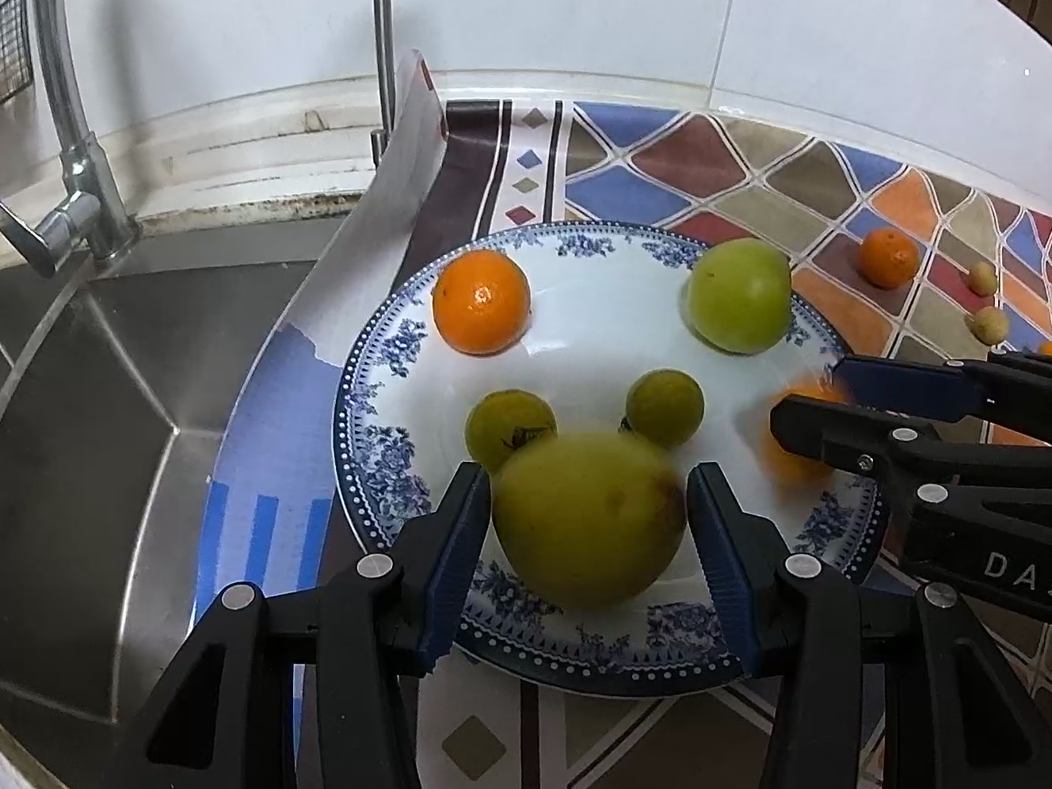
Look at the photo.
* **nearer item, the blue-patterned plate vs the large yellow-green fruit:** the large yellow-green fruit
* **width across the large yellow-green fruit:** 47 mm
